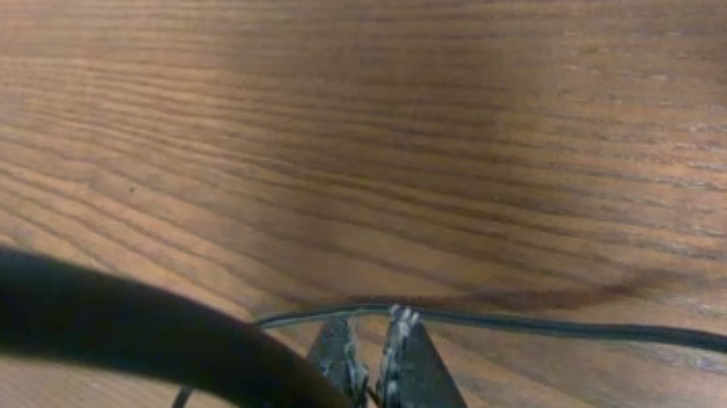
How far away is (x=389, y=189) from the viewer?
0.260 metres

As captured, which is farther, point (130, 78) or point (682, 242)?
point (130, 78)

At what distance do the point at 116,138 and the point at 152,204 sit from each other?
51mm

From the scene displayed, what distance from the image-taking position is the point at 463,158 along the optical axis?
24.5 cm

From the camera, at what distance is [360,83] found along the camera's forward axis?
0.274 meters

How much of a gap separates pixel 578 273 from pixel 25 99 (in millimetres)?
348

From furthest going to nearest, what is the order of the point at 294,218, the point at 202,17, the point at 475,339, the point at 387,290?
1. the point at 202,17
2. the point at 294,218
3. the point at 387,290
4. the point at 475,339

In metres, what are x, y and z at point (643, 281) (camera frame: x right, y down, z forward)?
(0.086, 0.023, 0.208)

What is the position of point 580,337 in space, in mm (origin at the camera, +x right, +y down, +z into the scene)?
(68, 42, 216)

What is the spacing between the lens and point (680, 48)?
0.688 feet

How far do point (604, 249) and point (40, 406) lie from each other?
0.296 metres

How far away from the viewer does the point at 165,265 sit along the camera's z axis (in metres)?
0.319

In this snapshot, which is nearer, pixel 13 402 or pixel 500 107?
pixel 500 107

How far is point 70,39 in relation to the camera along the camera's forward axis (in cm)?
39.1

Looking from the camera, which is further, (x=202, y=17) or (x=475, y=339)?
(x=202, y=17)

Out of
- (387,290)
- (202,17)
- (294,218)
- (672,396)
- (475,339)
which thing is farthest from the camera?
(202,17)

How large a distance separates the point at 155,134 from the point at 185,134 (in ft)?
0.075

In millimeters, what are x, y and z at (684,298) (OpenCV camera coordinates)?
(95, 28, 201)

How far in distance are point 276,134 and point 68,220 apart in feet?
0.482

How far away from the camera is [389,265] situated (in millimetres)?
256

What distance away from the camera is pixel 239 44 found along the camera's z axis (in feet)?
1.031

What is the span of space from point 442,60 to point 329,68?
0.054 metres

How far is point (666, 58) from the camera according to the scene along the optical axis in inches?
8.33
